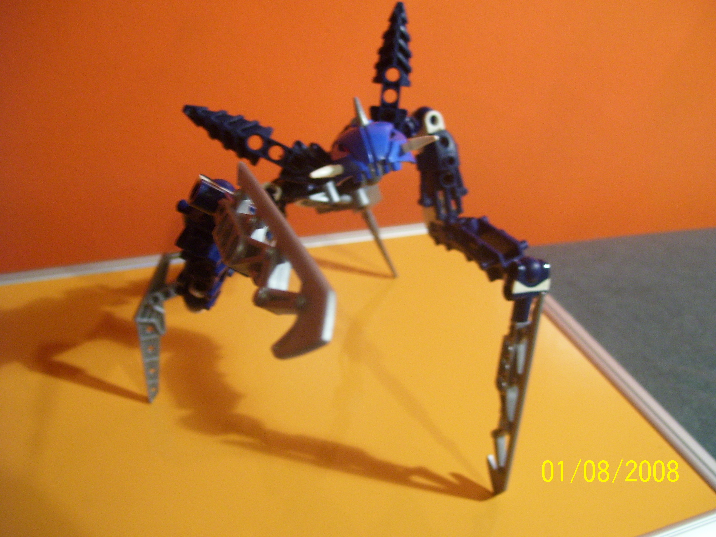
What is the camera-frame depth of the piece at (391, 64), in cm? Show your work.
Opposite edges: (398, 2), (407, 136)
Actual span parallel to the image plane ≈ 5.0 cm
Apparent span = √((407 − 398)² + (136 − 2)²) = 134 px
Focal length ≈ 760 px
Depth = focal length × actual span / apparent span = 760 × 5.0 / 134 = 28.4 cm
